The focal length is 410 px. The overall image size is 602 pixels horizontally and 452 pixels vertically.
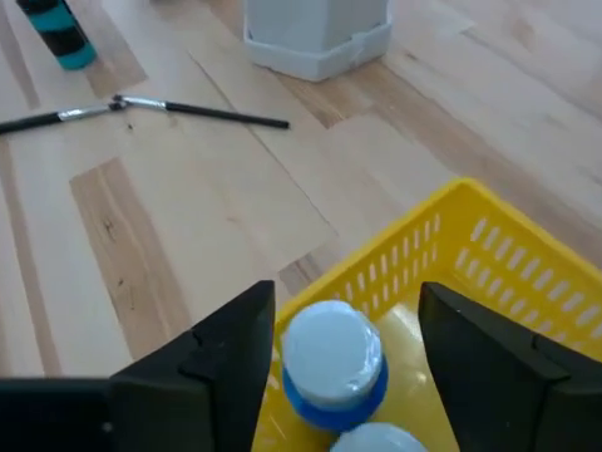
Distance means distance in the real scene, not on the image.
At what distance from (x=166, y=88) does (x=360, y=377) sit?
1.023 ft

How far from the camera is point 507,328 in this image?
7.5 cm

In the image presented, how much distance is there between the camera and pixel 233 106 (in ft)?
1.058

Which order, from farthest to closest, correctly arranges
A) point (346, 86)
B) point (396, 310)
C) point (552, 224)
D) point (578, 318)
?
point (346, 86) → point (552, 224) → point (396, 310) → point (578, 318)

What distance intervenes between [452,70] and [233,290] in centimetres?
23.9

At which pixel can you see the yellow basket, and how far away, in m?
[537,271], 0.176 m

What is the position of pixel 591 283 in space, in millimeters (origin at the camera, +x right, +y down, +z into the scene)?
(114, 23, 157)

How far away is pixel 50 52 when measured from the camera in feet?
1.190

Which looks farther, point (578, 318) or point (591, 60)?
point (591, 60)

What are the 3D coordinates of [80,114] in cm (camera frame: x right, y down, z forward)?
(-17.8, -9.0, 33.3)

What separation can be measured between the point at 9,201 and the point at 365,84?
0.276 meters

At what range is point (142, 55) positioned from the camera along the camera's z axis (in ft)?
1.226

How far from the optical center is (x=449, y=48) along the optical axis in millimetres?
334

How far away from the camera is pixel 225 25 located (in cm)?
38.7

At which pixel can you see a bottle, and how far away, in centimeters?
(332,358), 11.0 centimeters

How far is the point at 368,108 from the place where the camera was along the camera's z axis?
0.304 meters

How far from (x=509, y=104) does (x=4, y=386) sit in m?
0.328

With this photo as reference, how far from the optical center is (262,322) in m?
0.088

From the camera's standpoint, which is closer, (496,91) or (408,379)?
(408,379)
